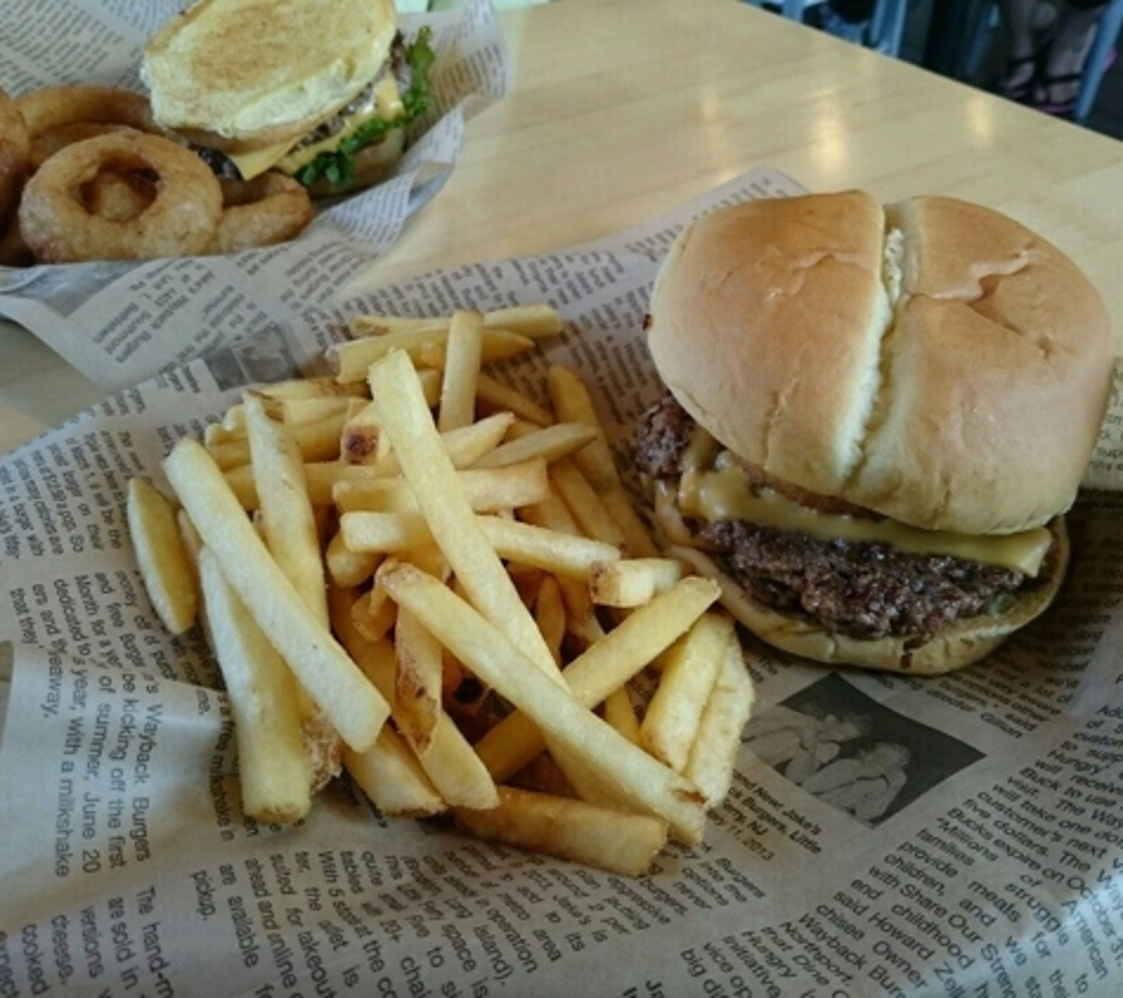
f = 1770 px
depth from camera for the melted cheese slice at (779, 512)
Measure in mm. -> 412 mm.
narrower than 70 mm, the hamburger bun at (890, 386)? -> No.
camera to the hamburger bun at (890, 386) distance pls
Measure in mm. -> 393 mm.
